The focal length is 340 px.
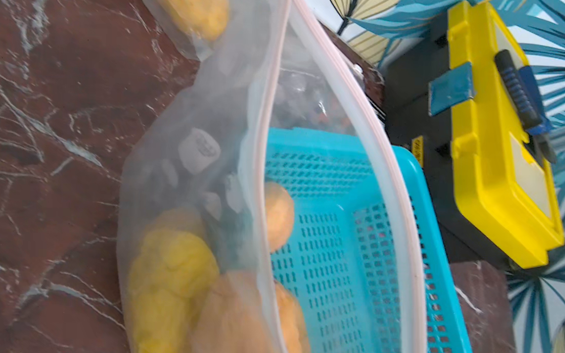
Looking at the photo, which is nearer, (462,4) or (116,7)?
(116,7)

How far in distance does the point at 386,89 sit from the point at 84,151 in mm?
518

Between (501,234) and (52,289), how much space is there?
1.499 ft

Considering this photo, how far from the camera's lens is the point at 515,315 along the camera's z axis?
0.754 metres

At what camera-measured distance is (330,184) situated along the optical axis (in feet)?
1.350

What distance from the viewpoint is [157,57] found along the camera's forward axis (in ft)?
1.180

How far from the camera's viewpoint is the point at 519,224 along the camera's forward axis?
0.413 meters

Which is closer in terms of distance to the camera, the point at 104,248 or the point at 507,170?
the point at 104,248

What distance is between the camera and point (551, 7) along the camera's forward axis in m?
0.586

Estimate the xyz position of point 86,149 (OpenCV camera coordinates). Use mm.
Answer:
(-171, -21, 285)

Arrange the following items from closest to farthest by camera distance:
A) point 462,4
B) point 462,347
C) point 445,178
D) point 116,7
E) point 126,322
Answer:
point 126,322 < point 116,7 < point 462,347 < point 445,178 < point 462,4

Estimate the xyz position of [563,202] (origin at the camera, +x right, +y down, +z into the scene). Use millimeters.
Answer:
(589, 52, 770)

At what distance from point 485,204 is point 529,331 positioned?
51.1 cm

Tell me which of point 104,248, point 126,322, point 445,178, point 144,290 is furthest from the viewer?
point 445,178

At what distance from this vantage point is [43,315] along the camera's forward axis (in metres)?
0.233

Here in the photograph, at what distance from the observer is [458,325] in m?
0.381

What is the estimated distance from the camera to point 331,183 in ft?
1.342

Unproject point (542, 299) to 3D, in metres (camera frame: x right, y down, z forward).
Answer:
(0.522, 0.235, 0.728)

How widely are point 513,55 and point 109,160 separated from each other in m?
0.596

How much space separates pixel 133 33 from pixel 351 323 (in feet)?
1.305

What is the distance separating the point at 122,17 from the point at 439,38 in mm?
471

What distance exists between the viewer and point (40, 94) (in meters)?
0.275

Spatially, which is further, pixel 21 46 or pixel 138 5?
pixel 138 5
